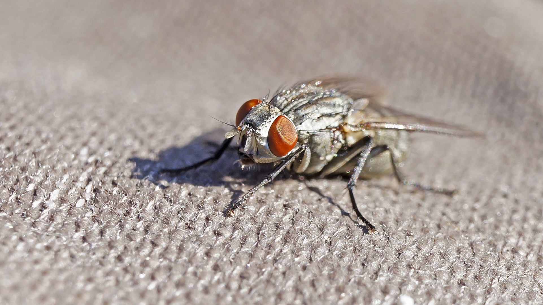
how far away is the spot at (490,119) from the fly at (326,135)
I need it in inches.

I'd say 0.4 inches.

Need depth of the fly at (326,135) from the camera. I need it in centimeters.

Depth: 1.7 centimeters.

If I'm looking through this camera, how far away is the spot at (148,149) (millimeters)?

Roughly 18 millimeters from the viewpoint.

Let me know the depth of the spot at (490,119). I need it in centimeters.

I'd say 2.5 centimeters.

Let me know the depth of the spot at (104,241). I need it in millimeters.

Roughly 14 millimeters.

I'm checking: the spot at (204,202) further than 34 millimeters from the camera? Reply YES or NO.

NO

